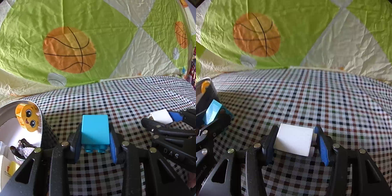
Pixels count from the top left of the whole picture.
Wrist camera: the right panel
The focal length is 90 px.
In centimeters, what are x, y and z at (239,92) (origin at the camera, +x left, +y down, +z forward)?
(15.1, -1.7, 22.4)

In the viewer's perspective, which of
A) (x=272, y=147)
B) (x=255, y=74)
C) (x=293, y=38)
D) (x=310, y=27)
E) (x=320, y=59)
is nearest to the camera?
(x=272, y=147)

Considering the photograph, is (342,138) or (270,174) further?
(342,138)

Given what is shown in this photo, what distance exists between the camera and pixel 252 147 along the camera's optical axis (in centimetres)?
7.0

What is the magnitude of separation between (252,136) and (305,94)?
137 millimetres

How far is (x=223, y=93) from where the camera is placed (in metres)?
0.230

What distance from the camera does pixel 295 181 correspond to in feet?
0.269

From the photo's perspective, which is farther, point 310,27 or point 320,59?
point 320,59

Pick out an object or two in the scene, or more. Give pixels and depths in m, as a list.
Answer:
- checkered cloth (325,98): 0.190 m
- white toy brick (294,141): 0.087 m

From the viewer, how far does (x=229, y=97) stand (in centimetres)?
21.4

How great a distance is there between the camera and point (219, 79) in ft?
1.007

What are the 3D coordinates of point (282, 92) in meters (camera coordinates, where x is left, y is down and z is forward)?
(0.025, -0.011, 0.209)

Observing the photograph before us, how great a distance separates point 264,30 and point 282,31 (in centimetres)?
5.1

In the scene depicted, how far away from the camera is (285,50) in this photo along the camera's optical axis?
0.799 feet

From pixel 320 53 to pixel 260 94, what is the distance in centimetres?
19.8

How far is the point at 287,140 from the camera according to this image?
0.288ft

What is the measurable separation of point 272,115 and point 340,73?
236 millimetres

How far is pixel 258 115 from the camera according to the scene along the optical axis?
0.546 ft
